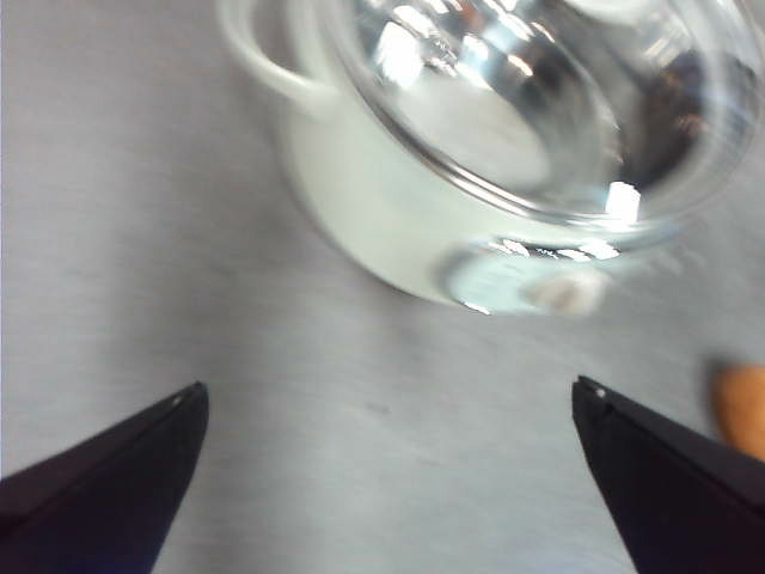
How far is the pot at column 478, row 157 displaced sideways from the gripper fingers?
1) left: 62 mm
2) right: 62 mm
2)
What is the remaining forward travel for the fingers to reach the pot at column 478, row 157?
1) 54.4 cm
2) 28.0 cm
2)
